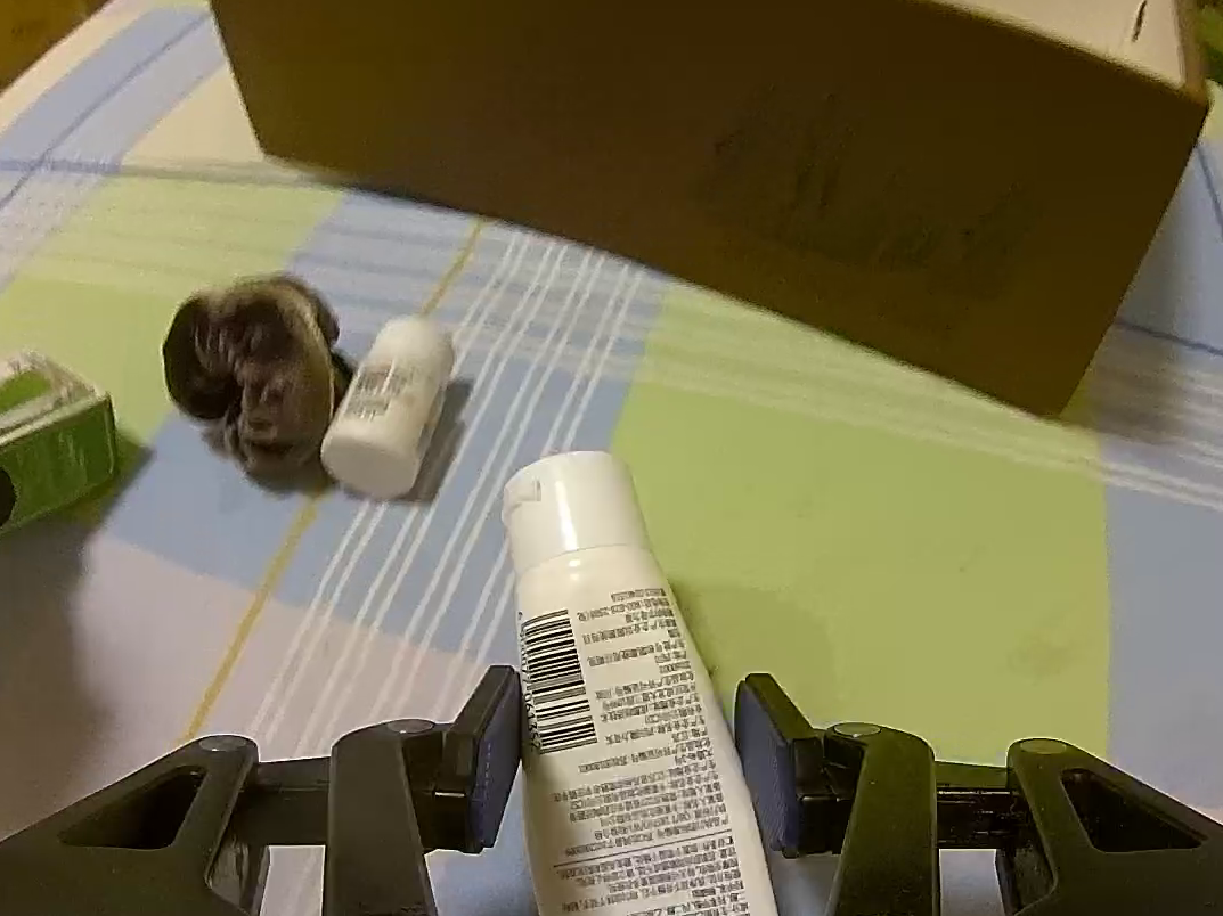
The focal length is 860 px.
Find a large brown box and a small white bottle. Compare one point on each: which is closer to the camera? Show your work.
Large brown box: at (874, 82), depth ≈ 18.7 cm
Small white bottle: at (375, 442), depth ≈ 21.5 cm
Compare the depths: 18.7 < 21.5
Answer: large brown box
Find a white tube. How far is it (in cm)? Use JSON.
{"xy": [641, 827], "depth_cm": 12.1}
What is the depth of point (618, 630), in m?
0.137
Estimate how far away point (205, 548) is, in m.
0.225
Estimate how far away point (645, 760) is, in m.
0.126
